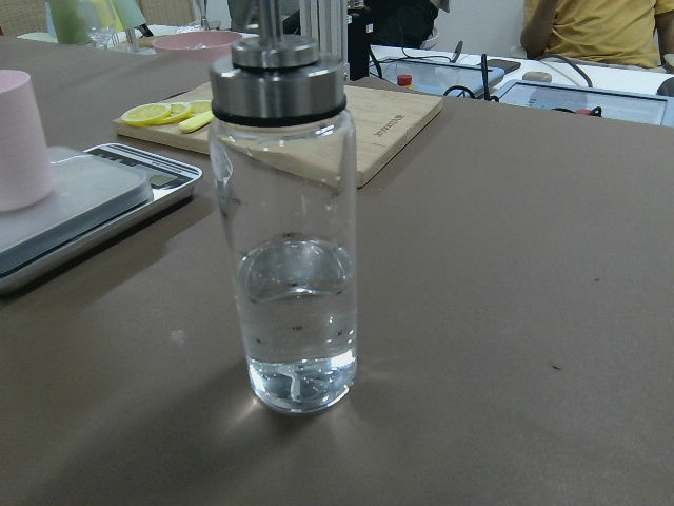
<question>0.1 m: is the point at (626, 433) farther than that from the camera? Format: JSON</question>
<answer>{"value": true}</answer>
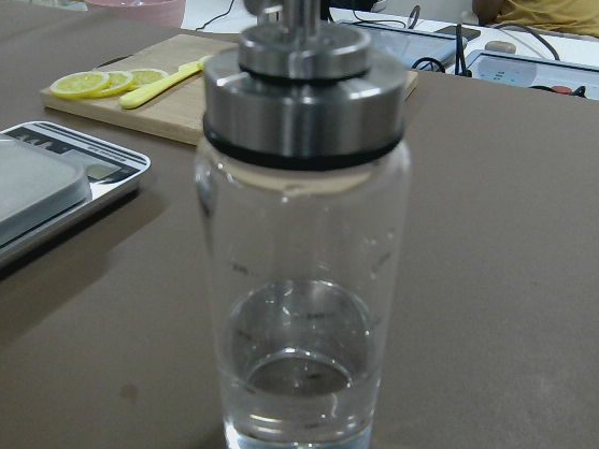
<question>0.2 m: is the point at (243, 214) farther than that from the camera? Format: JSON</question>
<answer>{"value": false}</answer>
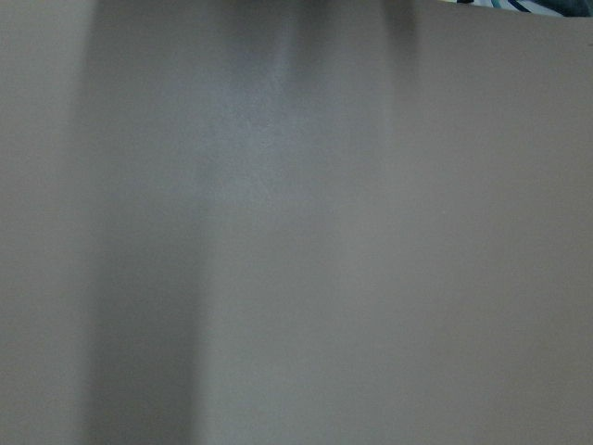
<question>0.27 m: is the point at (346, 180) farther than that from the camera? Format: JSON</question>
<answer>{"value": true}</answer>
